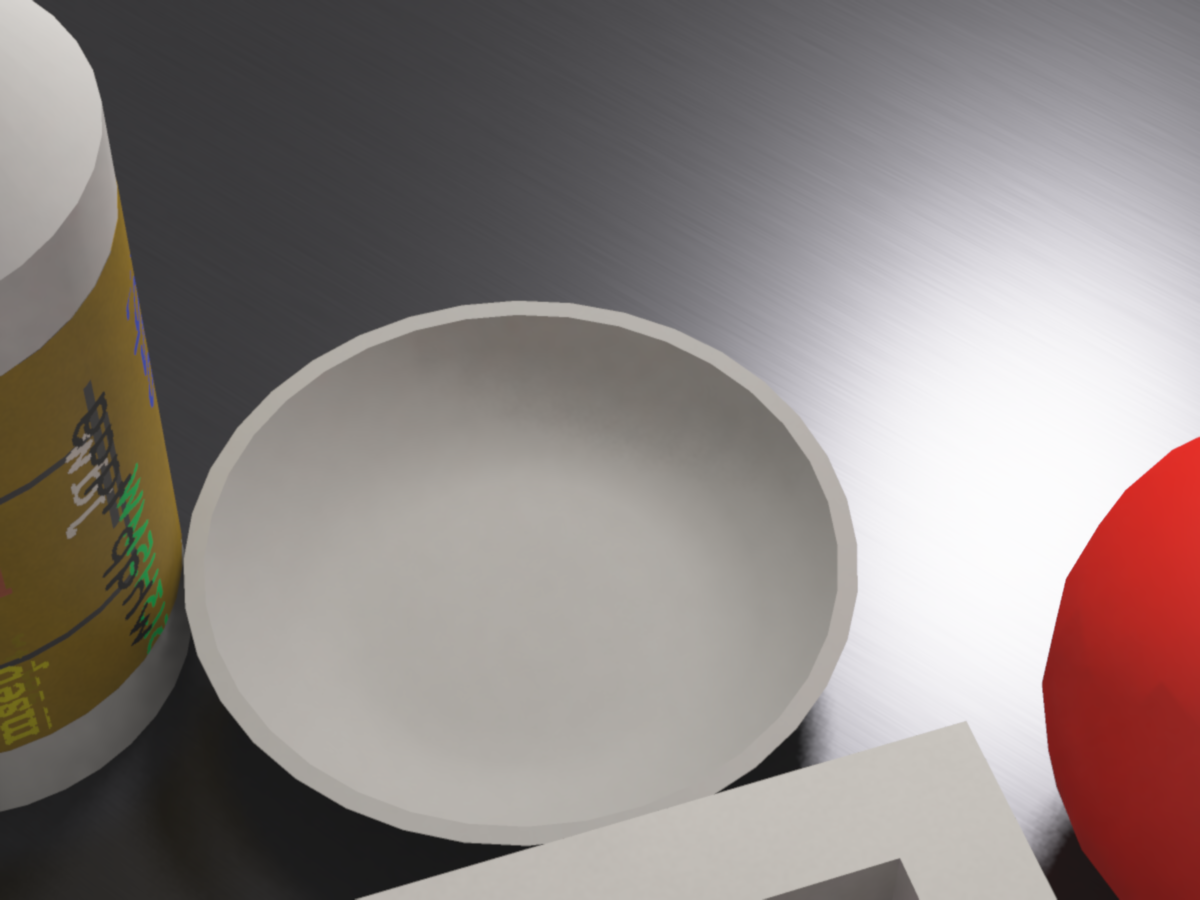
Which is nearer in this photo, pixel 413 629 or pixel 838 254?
pixel 413 629

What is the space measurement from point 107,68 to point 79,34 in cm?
1.1

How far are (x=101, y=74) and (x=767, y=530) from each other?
0.162 m

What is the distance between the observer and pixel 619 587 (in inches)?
16.93

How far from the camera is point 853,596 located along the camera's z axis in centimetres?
40.9

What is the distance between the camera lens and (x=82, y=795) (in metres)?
0.411

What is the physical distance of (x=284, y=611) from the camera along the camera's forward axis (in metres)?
0.421

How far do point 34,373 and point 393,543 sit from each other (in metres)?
0.099

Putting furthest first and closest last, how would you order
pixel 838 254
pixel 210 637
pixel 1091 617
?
pixel 838 254 > pixel 210 637 > pixel 1091 617

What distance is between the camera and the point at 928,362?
465 mm

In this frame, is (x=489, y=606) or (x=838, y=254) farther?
(x=838, y=254)

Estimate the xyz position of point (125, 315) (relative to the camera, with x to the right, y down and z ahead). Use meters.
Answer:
(-0.063, -0.018, 0.367)

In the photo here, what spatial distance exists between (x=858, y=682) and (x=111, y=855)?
115mm

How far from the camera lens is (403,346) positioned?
17.35 inches

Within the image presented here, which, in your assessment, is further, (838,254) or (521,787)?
(838,254)

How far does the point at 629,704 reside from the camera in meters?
0.417

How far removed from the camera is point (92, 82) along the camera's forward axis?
0.352 m

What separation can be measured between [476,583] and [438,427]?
0.029m

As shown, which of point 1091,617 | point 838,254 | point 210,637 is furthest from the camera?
point 838,254

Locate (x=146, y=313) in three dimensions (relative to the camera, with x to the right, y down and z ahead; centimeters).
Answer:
(-7.7, -2.3, 47.0)

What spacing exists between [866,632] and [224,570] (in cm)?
9.9

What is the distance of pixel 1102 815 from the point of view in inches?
14.29

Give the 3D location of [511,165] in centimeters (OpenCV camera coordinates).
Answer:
(-1.6, -5.1, 49.2)
